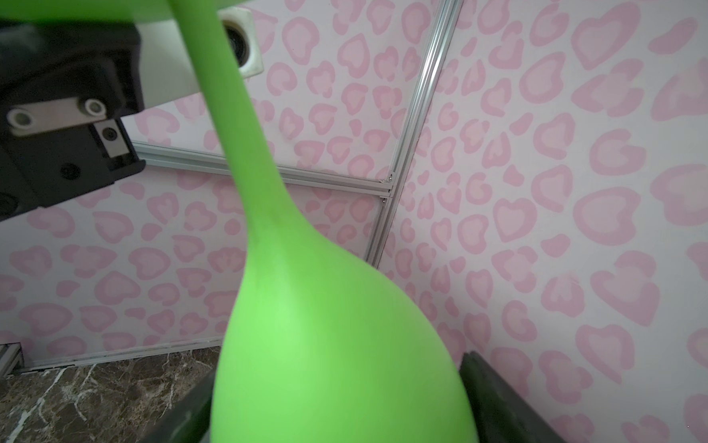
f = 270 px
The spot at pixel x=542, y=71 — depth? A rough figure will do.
438 millimeters
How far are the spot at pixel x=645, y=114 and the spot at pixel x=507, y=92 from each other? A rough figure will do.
192 millimeters
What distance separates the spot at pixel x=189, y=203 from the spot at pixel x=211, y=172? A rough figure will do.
95 millimeters
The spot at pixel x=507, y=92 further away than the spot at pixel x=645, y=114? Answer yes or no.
Yes
